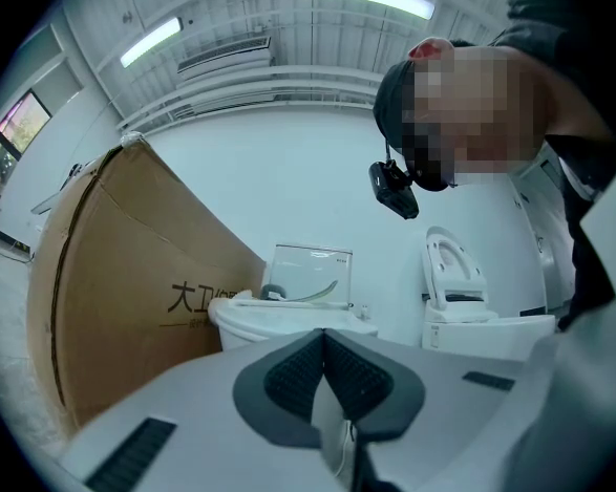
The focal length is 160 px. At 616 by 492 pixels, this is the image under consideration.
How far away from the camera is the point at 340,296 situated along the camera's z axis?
627mm

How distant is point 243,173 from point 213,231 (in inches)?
38.32

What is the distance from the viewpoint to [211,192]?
1132 mm

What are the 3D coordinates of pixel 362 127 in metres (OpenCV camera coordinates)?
(0.559, -1.277, 1.411)

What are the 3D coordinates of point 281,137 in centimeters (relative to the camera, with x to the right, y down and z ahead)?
(-26.2, -103.1, 135.0)

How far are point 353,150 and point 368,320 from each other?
1.35 metres

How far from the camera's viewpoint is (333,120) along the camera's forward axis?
1463 millimetres

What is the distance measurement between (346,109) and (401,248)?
71.13 inches

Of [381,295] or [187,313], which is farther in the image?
[381,295]

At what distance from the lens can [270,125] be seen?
1.45 metres

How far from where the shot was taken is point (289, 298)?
63.0cm

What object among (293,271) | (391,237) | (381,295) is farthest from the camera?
(391,237)

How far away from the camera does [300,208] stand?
103.6 cm

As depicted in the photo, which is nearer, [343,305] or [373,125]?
[343,305]

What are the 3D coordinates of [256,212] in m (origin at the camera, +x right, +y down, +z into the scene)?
(-0.347, -0.227, 1.041)

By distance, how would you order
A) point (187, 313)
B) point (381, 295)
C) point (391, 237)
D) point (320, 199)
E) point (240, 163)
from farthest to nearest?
point (240, 163) → point (320, 199) → point (391, 237) → point (381, 295) → point (187, 313)

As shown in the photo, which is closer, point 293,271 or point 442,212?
point 293,271

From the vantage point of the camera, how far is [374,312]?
31.07 inches

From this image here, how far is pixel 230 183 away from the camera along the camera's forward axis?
115.5 centimetres

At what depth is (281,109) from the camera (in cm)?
158.1

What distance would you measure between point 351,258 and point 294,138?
128.2 centimetres

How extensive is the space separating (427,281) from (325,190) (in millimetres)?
867

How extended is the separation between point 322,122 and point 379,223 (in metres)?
1.31
